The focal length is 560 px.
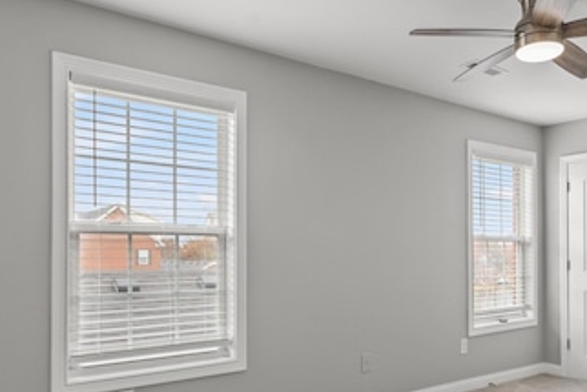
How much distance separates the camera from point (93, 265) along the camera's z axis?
302 centimetres

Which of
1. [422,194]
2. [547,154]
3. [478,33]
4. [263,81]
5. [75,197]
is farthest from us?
[547,154]

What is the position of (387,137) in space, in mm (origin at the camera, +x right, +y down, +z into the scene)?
(716, -424, 4189)

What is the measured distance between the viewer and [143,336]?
311cm

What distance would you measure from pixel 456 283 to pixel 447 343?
1.66 ft

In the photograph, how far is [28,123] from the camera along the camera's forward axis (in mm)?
2896

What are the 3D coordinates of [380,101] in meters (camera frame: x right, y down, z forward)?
(0.66, -0.69, 4.18)

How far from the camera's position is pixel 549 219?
5142mm

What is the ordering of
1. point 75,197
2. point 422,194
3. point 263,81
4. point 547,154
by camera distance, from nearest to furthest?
1. point 75,197
2. point 263,81
3. point 422,194
4. point 547,154

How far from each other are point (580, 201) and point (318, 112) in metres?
2.74

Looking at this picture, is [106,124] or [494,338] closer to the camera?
[106,124]

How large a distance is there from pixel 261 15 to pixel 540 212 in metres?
3.46

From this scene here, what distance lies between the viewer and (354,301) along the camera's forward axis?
3865 millimetres

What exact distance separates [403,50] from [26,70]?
204cm

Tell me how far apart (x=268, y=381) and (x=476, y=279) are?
221cm

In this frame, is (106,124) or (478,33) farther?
(106,124)

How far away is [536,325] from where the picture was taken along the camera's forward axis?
501 cm

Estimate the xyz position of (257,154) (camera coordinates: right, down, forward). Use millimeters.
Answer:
(-201, -244, 3565)

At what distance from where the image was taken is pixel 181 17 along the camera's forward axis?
3.21 m

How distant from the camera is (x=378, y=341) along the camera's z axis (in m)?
3.95

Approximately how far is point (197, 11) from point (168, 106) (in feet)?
1.75

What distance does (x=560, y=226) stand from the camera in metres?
5.01

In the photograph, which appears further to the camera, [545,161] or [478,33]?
[545,161]
